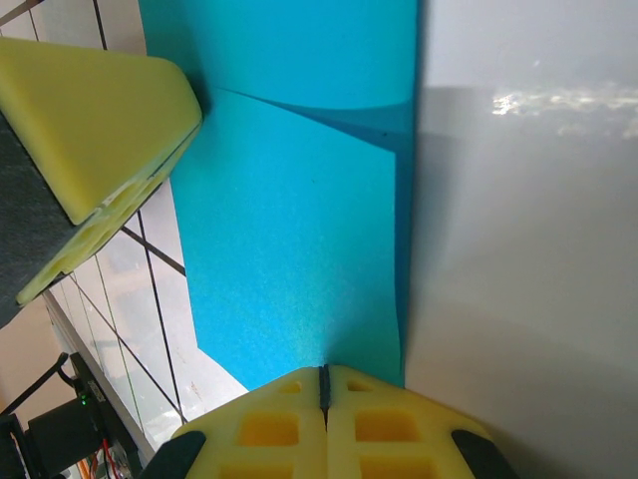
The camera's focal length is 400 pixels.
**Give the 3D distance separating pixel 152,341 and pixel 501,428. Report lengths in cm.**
19.1 centimeters

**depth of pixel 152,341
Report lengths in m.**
0.211 meters

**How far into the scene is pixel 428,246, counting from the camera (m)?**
0.064 meters

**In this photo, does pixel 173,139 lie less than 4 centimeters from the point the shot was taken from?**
nope

